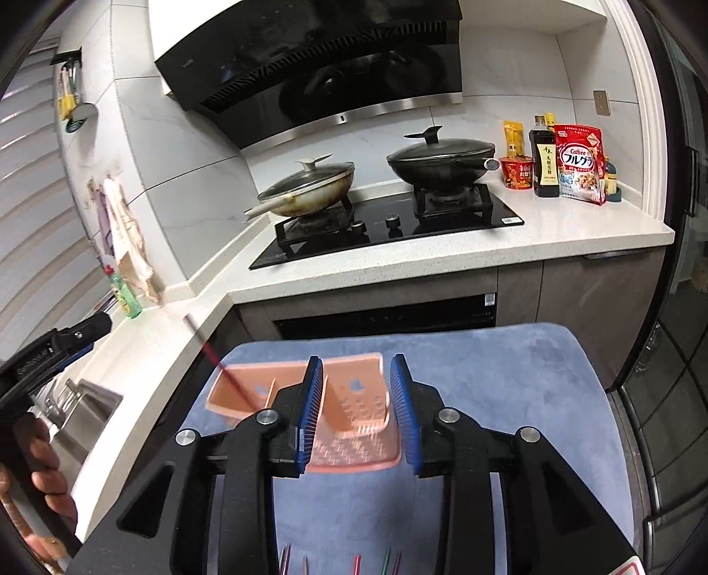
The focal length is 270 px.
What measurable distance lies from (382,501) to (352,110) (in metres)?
1.06

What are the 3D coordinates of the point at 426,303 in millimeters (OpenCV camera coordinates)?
(166, 15, 633)

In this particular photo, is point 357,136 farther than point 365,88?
Yes

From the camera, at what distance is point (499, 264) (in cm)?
52.6

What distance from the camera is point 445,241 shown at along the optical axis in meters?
0.59

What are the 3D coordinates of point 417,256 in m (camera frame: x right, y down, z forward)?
(0.129, -0.086, 0.565)

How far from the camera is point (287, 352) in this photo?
0.51 metres

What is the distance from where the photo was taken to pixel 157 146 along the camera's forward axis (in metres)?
0.56

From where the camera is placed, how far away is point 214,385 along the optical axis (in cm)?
26.5

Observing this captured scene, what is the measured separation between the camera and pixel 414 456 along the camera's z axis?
2.66 inches

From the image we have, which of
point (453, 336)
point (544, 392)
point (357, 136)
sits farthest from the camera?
point (357, 136)

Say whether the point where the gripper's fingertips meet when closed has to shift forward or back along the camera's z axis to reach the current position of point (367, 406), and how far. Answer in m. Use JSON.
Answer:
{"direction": "forward", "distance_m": 0.170}

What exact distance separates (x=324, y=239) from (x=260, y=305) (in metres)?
0.26

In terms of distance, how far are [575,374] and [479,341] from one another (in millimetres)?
172

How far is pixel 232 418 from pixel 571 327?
827mm

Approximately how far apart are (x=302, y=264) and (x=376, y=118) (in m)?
0.66

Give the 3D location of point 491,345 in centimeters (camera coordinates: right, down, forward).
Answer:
(21.6, 7.7, 39.5)

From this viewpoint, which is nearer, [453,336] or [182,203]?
[453,336]

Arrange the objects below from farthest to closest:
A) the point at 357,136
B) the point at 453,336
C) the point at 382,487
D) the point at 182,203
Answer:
the point at 357,136
the point at 182,203
the point at 453,336
the point at 382,487

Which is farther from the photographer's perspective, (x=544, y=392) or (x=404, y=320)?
(x=404, y=320)

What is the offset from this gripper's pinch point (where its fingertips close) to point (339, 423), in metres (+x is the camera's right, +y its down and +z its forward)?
(-0.021, 0.112, 0.170)

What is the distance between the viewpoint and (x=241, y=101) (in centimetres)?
71.7

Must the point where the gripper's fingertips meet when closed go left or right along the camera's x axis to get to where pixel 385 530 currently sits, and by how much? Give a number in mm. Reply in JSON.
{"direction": "right", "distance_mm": 30}

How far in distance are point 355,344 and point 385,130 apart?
83.8 cm

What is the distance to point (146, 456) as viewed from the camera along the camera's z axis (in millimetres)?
348

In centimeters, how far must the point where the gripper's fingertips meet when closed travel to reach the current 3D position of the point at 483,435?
7.3

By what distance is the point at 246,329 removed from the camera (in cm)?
75.2
